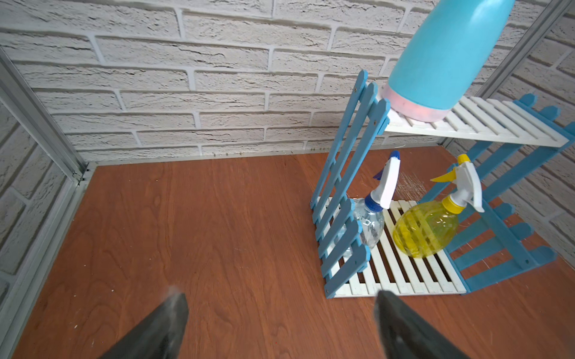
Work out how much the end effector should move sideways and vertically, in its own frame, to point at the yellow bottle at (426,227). The in-plane displacement from the gripper axis to the yellow bottle at (426,227) amounts to 27.6 centimetres to the right and 15.5 centimetres down.
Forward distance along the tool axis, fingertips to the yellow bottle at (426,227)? Measured along the approach axis, the fingertips are short of the yellow bottle at (426,227) by 24.9 centimetres.
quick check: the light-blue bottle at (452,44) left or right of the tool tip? To bring the tool in line with the light-blue bottle at (452,44), nudge it right.
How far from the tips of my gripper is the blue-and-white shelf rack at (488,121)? The gap between the jaw tips and the blue-and-white shelf rack at (488,121) is about 36.3 centimetres.
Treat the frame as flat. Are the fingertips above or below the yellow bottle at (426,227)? In the frame, the fingertips are below the yellow bottle at (426,227).
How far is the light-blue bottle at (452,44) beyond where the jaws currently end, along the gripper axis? In the gripper's forward direction, the gap from the tips to the light-blue bottle at (452,44) measures 17.4 centimetres.
